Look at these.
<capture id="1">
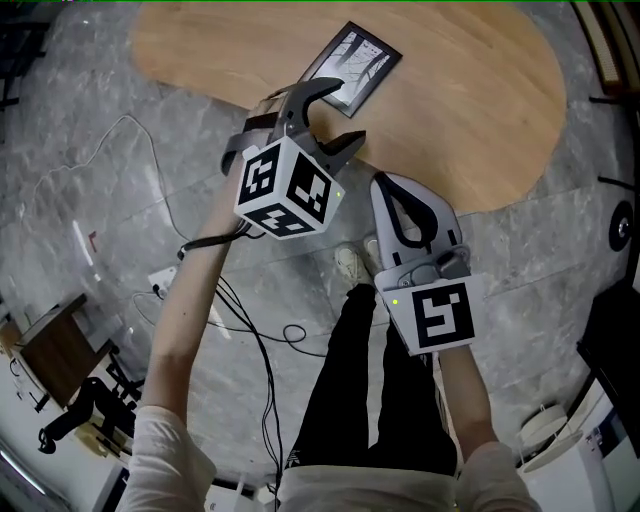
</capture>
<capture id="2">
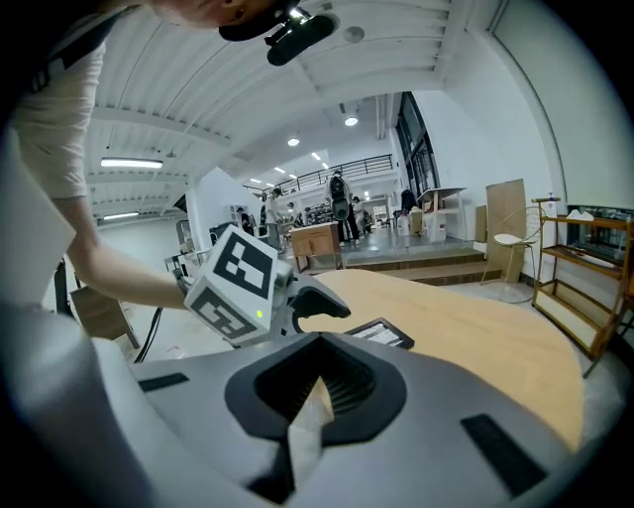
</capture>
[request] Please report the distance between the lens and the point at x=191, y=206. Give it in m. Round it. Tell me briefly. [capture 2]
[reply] I'd estimate 3.1 m.
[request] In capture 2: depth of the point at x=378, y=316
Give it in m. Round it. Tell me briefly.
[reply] It's about 0.4 m away.
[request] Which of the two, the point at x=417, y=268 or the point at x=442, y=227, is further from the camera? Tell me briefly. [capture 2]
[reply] The point at x=442, y=227 is further.
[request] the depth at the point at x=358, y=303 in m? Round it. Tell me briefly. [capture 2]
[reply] 0.5 m or so.
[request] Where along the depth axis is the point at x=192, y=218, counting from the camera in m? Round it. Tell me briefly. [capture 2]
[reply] About 3.2 m from the camera.
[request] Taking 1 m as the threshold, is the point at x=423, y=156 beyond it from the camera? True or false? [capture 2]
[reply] True
